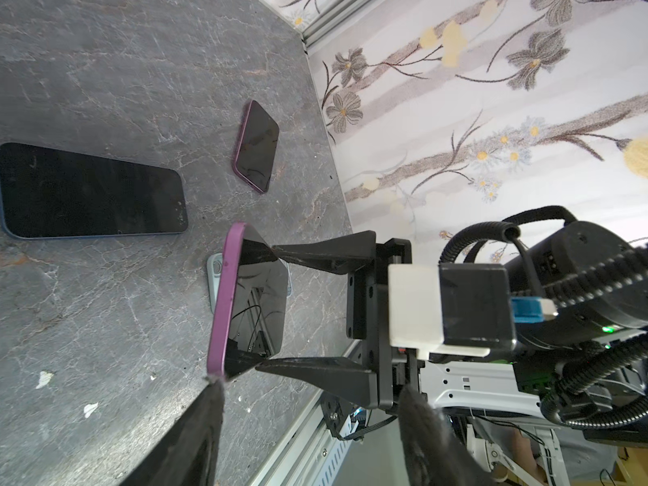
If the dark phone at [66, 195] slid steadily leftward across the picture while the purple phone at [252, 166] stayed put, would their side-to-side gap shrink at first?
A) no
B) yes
A) no

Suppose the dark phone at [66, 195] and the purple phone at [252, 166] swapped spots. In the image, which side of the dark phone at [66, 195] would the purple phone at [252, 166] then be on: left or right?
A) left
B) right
A) left

